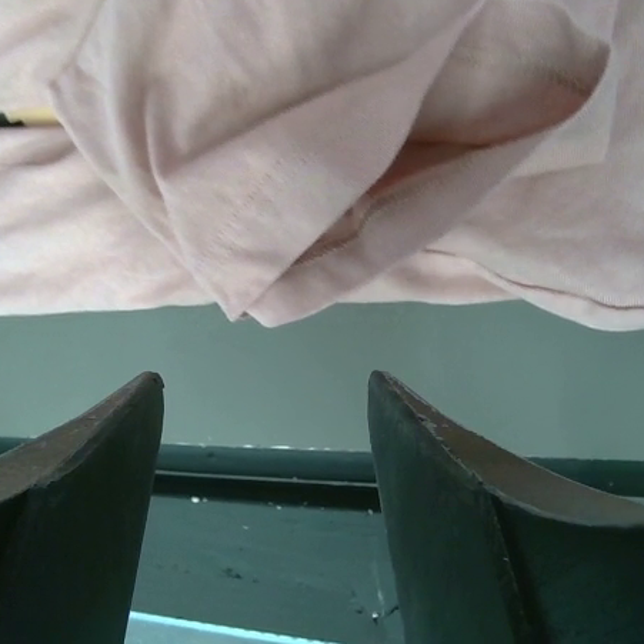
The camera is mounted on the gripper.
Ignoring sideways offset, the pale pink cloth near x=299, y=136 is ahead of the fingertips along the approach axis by 3 inches.
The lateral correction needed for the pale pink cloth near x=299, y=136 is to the right.
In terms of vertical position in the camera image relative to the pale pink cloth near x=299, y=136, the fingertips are further down.
